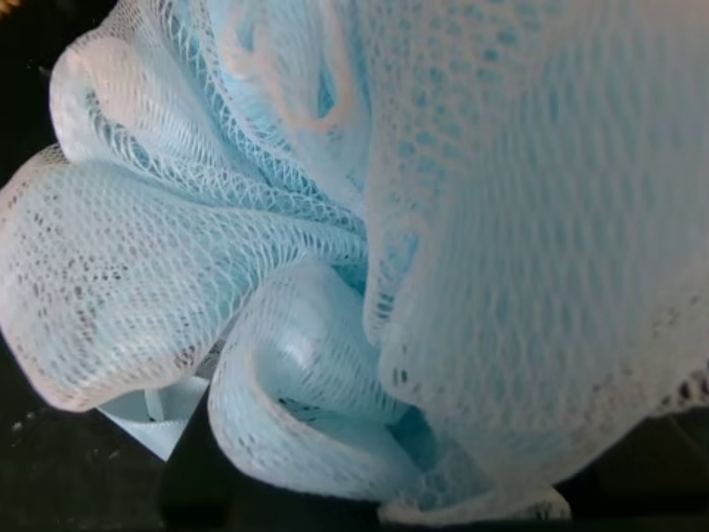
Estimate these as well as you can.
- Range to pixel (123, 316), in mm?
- roughly 78mm
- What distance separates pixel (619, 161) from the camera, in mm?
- roughly 52mm
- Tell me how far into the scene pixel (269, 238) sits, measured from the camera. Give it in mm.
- roughly 83mm
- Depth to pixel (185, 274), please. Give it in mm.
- roughly 80mm
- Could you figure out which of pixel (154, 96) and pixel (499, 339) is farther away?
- pixel (154, 96)
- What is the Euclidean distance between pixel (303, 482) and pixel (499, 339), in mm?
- roughly 34mm
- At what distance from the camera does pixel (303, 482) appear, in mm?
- roughly 67mm
